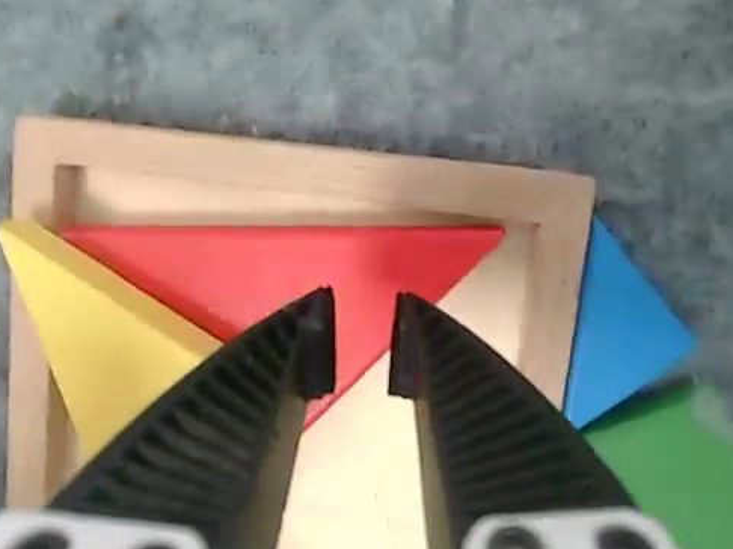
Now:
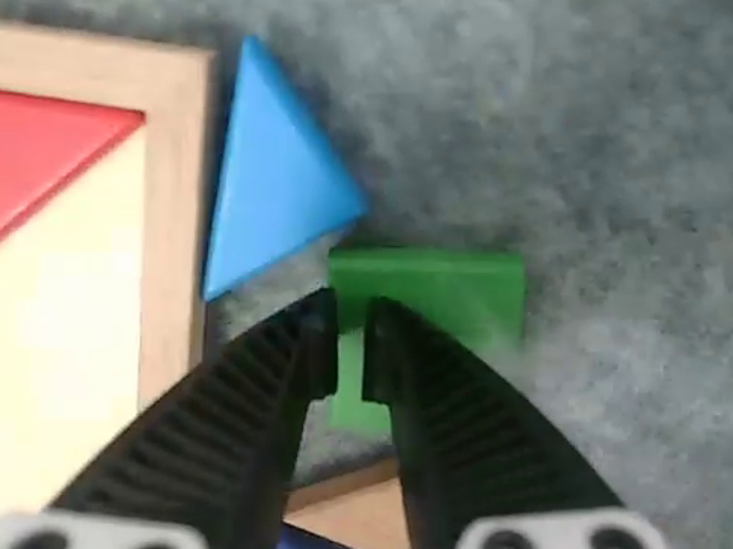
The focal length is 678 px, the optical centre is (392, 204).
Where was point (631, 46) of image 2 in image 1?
out of view
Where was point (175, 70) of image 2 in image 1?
[565, 186]
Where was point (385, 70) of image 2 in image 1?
[725, 181]
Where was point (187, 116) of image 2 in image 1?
[572, 224]
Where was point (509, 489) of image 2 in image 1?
on the gripper
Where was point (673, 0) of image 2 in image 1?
out of view
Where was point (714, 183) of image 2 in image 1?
out of view
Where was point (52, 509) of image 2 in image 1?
on the gripper
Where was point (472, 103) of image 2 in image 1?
out of view
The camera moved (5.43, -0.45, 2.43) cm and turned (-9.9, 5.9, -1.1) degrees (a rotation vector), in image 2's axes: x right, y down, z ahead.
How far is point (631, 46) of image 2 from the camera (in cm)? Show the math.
Same point in image 1: out of view, so can't triangulate
Depth by eye ≈ 11.5 cm
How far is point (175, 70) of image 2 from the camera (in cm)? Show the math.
Same point in image 1: (565, 186)
Lens distortion: small
With the camera's turn undone = (565, 186) rotated by (9.9, -5.9, 1.1) degrees = (496, 71)
Parallax in x = 496 − 175 = 321 px
Pixels from centre = 496 − 392 = 104 px
Depth = (focal length × move right − pixels from centre × move ahead) ÷ parallax = (678 × 5.43 − 104 × 2.43) ÷ 321 = (3681.54 − 252.72) ÷ 321 = 3428.82 ÷ 321 = 10.7 cm
